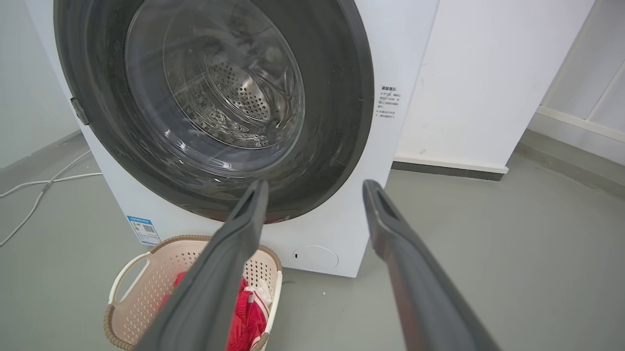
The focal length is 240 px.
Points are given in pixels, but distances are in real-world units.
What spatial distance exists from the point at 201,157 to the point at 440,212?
0.814 m

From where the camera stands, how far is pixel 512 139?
3.100 feet

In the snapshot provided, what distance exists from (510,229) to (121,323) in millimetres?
1108

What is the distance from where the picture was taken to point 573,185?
3.384ft

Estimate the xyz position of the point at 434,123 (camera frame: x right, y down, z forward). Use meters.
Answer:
(0.494, -0.199, 0.957)

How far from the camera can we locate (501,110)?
0.887 meters

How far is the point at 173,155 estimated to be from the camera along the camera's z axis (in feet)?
1.499

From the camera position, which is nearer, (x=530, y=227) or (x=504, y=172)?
(x=530, y=227)

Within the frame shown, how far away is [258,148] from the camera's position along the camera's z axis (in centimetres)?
46.3

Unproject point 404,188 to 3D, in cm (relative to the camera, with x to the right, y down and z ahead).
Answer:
(38.3, 6.4, 98.4)

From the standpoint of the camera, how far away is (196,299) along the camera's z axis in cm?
6.4

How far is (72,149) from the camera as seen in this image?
1132mm

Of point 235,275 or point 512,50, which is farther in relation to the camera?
point 512,50

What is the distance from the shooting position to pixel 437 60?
0.825 m

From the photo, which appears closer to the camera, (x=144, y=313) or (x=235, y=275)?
(x=235, y=275)

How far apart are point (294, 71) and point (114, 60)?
285mm

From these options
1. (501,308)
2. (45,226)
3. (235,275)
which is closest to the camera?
(235,275)

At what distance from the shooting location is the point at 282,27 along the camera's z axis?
0.297 m

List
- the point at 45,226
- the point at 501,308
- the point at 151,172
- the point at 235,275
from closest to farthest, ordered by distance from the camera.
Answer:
the point at 235,275
the point at 151,172
the point at 501,308
the point at 45,226

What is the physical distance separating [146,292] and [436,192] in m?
0.993

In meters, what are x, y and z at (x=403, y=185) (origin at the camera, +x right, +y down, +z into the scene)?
(0.386, 0.055, 1.001)

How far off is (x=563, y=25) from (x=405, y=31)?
0.829m

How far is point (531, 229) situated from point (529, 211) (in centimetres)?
10.5
